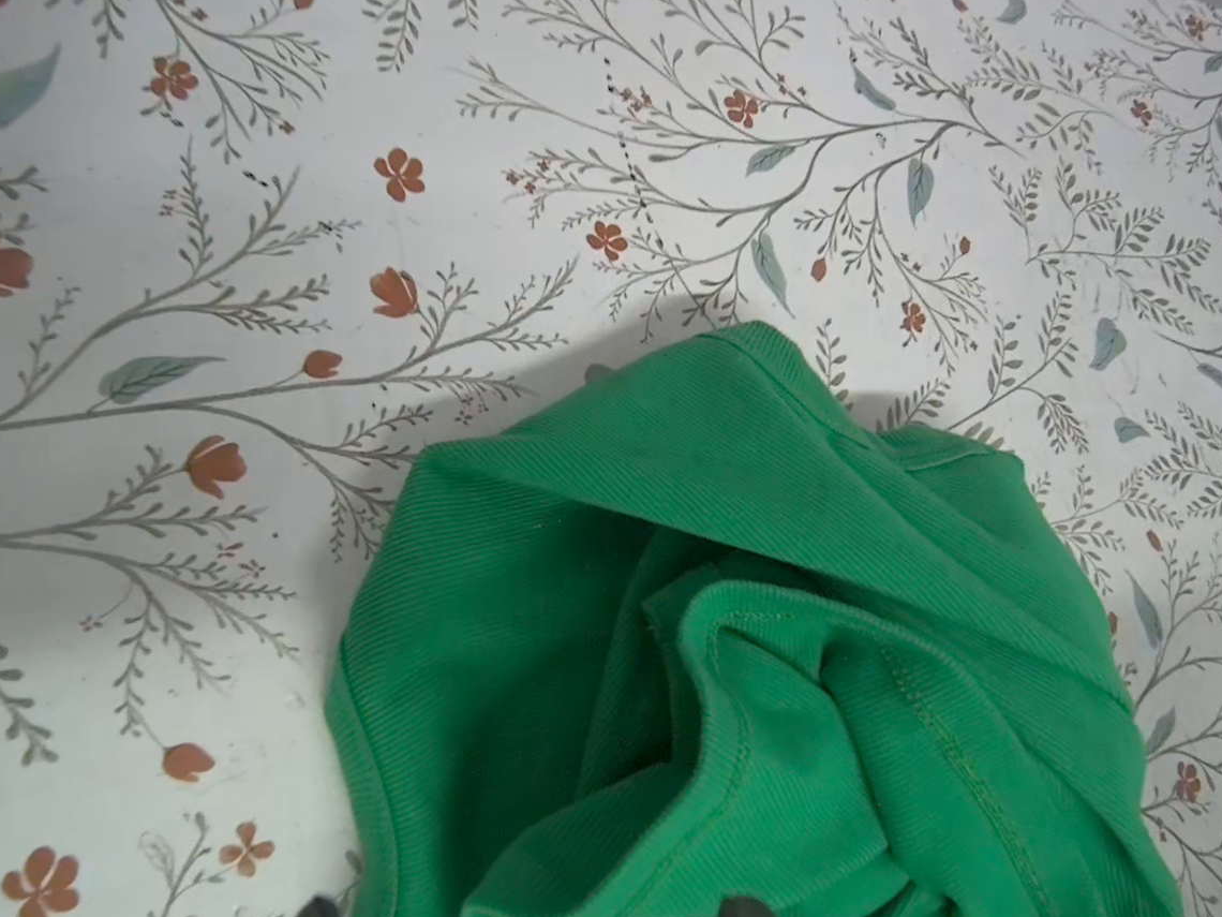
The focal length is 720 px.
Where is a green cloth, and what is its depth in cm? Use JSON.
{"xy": [725, 640], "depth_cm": 18.3}
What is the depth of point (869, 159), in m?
0.305
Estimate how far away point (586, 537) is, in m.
0.213
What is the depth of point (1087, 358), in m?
0.328
